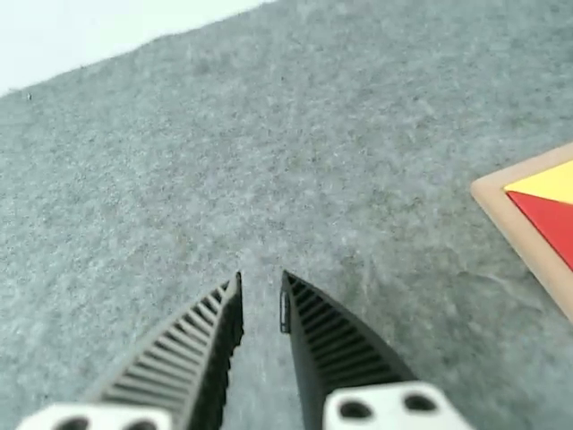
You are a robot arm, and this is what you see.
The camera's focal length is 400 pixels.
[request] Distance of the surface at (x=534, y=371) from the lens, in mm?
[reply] Close to 159 millimetres.
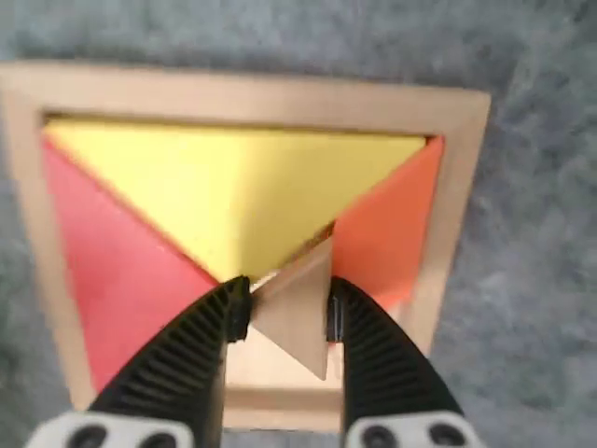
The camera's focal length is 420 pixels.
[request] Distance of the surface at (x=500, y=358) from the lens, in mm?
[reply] Close to 156 millimetres.
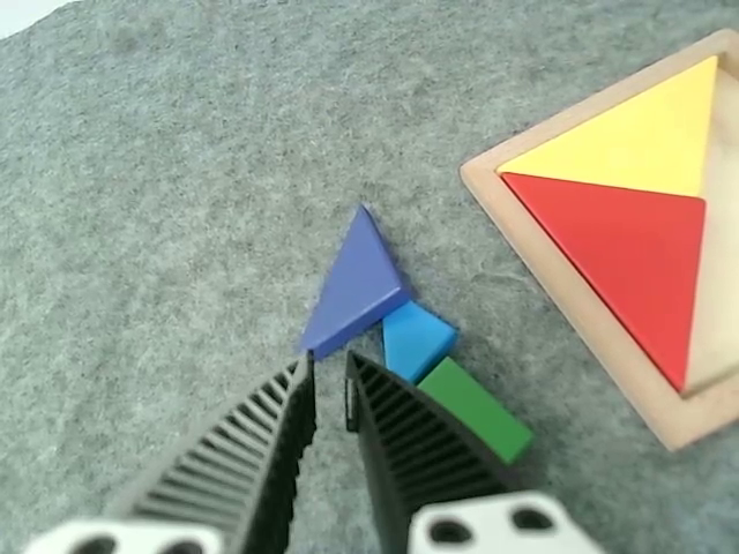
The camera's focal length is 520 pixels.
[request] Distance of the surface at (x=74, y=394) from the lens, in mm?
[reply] Close to 207 millimetres.
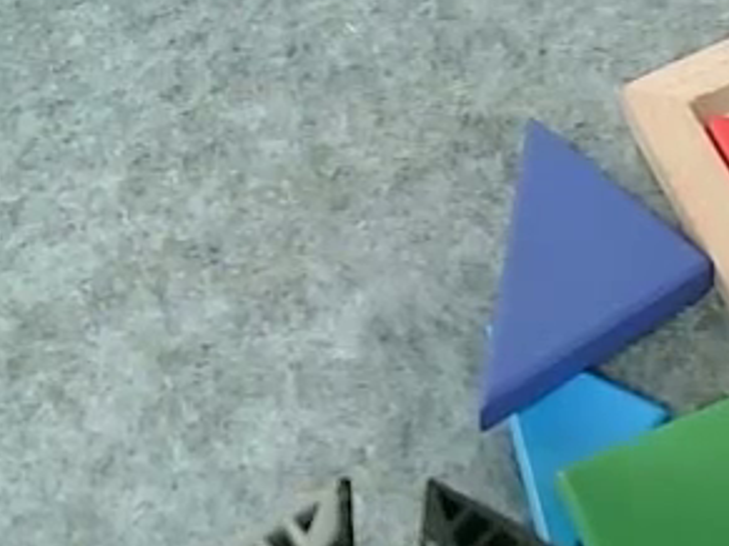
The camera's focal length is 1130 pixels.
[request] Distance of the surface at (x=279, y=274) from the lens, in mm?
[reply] Close to 220 millimetres.
